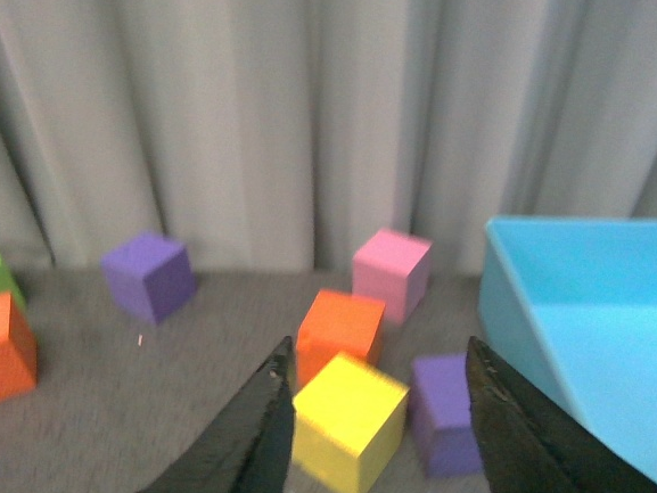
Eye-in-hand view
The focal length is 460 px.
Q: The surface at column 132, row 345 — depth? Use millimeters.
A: Its depth is about 427 millimetres.
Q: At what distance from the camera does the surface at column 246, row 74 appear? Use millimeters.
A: Around 406 millimetres.
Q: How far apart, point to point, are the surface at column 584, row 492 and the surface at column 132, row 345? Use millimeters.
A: 431 millimetres
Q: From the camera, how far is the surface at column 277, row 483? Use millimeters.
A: 86 millimetres from the camera.
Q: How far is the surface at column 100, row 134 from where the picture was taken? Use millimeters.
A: Roughly 427 millimetres.
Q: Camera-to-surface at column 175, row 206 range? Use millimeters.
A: Looks like 503 millimetres.
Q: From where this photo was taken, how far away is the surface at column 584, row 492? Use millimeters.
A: Close to 61 millimetres.
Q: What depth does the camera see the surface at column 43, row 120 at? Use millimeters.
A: That's 410 millimetres.
